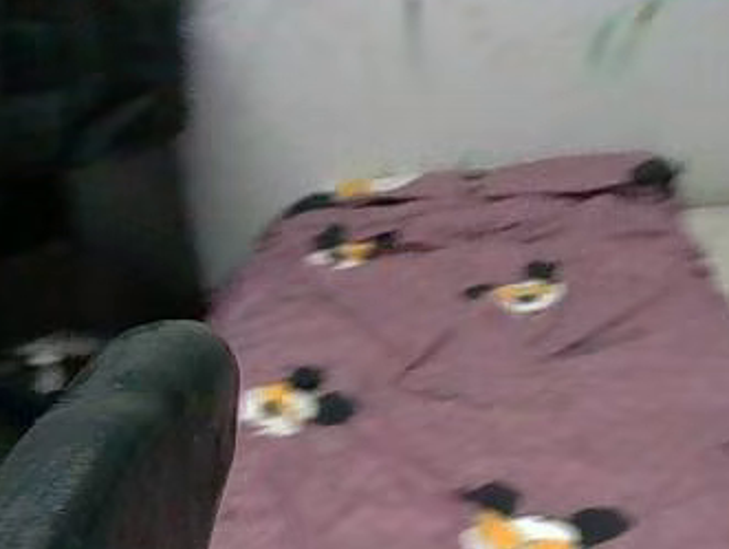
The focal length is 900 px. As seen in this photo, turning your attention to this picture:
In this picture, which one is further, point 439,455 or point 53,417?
point 439,455

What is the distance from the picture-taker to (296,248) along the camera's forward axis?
1276 mm

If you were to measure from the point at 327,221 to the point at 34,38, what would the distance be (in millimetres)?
456

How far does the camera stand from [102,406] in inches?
3.11

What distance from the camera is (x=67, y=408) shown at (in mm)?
80

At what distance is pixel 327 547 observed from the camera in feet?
2.28

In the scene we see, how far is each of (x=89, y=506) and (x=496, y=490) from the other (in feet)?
2.28

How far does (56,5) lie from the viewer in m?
1.01

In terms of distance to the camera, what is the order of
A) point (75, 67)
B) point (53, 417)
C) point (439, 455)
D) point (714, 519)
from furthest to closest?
point (75, 67)
point (439, 455)
point (714, 519)
point (53, 417)

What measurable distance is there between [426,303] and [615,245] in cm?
27.2

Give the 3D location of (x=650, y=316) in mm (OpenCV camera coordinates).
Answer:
(315, 46, 953)

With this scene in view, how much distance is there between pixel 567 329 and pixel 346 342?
0.808 feet

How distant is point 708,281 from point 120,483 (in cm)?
103.7

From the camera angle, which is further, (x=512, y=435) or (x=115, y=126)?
(x=115, y=126)

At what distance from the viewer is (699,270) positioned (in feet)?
3.42

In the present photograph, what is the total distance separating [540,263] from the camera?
1.12 m

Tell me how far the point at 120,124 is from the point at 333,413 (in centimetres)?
43.4

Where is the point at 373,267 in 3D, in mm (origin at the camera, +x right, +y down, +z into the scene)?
(14, -7, 1189)

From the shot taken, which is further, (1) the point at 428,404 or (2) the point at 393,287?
(2) the point at 393,287

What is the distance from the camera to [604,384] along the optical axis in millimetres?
849

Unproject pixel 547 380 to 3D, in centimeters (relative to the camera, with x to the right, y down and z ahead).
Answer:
(18.3, 10.6, 87.6)

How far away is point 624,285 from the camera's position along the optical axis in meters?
1.03

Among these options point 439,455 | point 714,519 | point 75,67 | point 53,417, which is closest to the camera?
point 53,417
